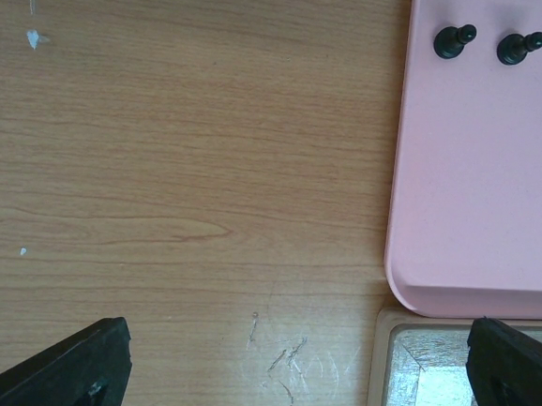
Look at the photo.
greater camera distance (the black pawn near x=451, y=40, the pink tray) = pink tray
